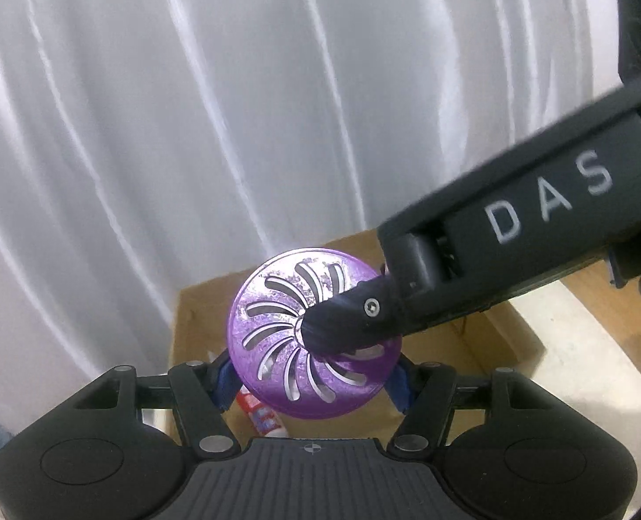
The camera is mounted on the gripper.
| the point at (x=131, y=421) camera range (centimeters) | 5.8 |
| the point at (x=84, y=378) distance from viewpoint (centimeters) | 41.0 |
| the point at (x=131, y=421) distance from the point at (x=113, y=152) (centimeters) | 38.5 |
| the point at (x=258, y=327) to the point at (x=273, y=19) dist (centimeters) | 37.2 |
| farther object (the point at (x=258, y=327) | the point at (x=548, y=50)) | point at (x=548, y=50) |
| sensor-to-point at (x=113, y=152) distance (centimeters) | 32.9 |
